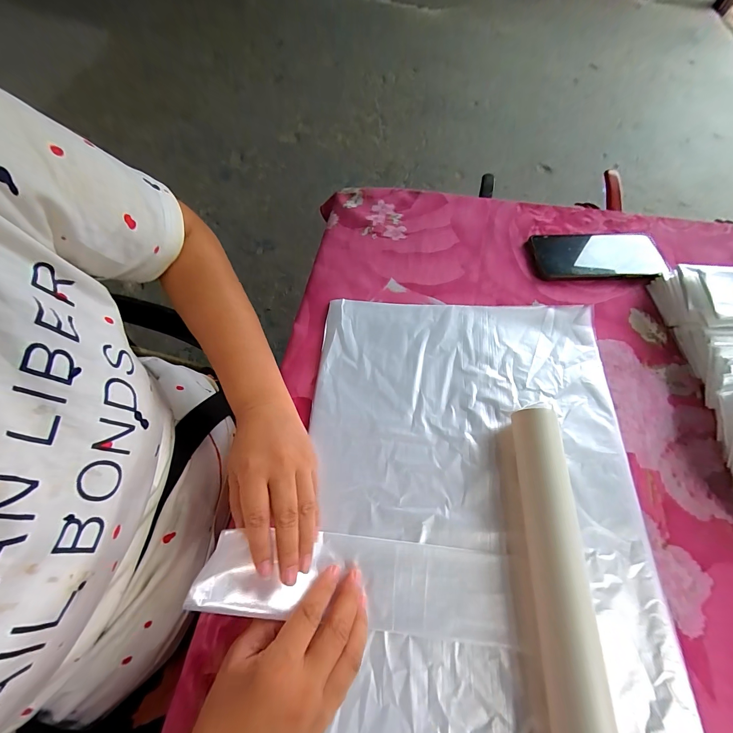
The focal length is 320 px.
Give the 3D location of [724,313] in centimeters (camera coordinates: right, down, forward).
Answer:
(37.4, -5.5, 33.8)

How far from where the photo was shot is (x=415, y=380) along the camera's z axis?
0.348m

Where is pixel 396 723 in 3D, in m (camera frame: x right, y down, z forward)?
(0.021, 0.252, 0.228)

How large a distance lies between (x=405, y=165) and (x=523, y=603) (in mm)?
1416

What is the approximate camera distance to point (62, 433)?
186 mm

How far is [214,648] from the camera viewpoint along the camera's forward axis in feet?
0.824

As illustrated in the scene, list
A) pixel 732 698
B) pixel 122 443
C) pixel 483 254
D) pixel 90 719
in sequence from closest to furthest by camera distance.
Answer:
pixel 122 443 → pixel 732 698 → pixel 90 719 → pixel 483 254

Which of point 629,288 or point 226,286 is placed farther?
point 629,288

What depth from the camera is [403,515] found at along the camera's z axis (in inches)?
11.36

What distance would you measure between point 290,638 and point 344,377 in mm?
218

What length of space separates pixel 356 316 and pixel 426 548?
249 mm

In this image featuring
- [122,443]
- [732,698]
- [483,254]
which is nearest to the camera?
[122,443]

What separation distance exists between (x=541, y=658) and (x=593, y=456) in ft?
0.559

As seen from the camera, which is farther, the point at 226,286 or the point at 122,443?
the point at 226,286

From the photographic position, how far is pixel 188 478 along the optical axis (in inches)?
11.78

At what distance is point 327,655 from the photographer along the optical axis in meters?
0.212

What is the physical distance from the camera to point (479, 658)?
243 mm

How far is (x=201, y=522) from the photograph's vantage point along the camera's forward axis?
0.302m

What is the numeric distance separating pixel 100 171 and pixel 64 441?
18.1 centimetres

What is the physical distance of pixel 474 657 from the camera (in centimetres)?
24.4

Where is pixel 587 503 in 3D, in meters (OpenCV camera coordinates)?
(0.196, 0.121, 0.287)

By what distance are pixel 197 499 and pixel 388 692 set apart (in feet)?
0.714

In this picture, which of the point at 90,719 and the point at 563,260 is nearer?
the point at 90,719
